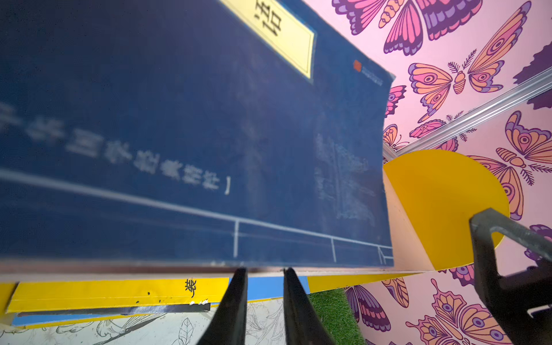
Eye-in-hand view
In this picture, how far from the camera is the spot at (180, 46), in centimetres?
7.2
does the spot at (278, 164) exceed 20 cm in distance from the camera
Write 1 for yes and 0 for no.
0
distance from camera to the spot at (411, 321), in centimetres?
59.5
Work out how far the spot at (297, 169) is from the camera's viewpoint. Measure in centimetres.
9.9
